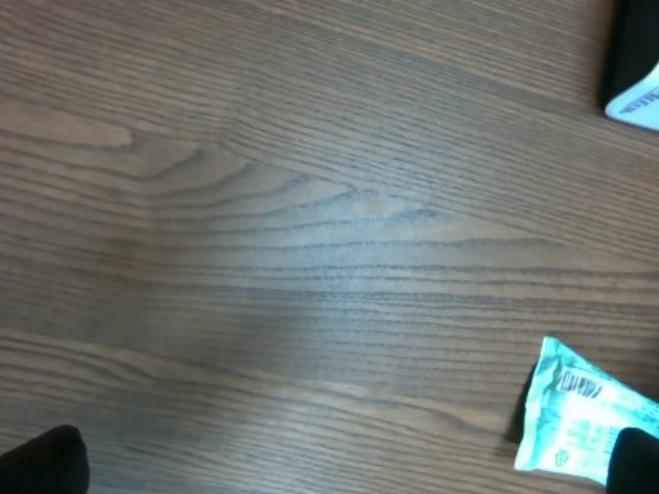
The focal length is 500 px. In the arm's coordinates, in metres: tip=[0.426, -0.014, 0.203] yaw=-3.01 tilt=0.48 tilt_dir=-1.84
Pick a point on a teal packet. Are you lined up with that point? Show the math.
Teal packet: pixel (582, 407)
Where the gripper would land: (268, 329)
Offset right in the picture ≈ 0.213 m
Offset up in the picture ≈ -0.054 m
Picture right, in the arm's axes = (cos(yaw), sin(yaw)) = (cos(-3.01), sin(-3.01)) = (-0.991, -0.131)
Picture up, in the arm's axes = (-sin(yaw), cos(yaw)) = (0.131, -0.991)
Move = offset right × picture right + offset up × picture up = 0.213 × (-0.991, -0.131) + (-0.054) × (0.131, -0.991) = (-0.218, 0.026) m
Target = tip + move = (0.426, -0.014) + (-0.218, 0.026) = (0.208, 0.012) m
Length of the move = √((-0.218)² + 0.026²) = 0.220 m
Lined up (within 0.02 m)? 0.220 ≥ 0.02, so no
